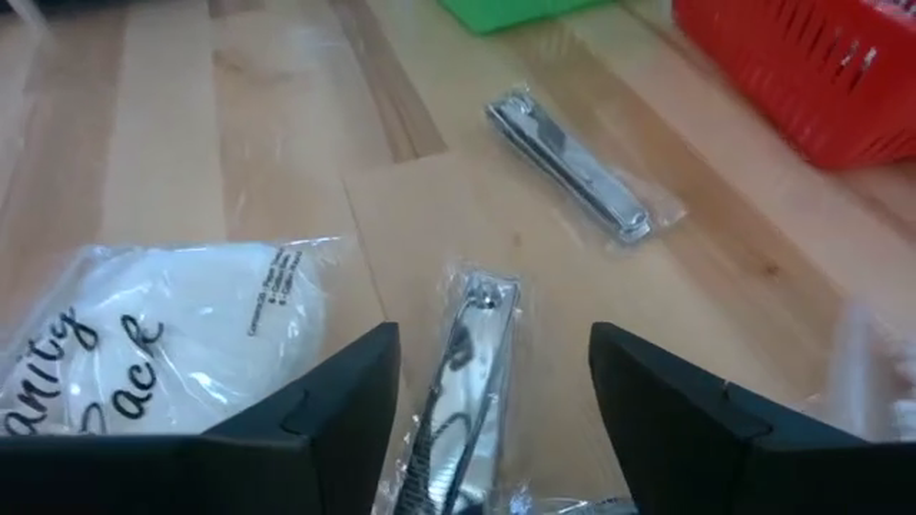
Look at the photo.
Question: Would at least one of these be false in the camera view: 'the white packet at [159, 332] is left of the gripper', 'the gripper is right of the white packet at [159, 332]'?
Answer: no

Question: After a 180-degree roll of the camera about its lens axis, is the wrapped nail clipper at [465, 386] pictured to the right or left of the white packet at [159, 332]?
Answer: left

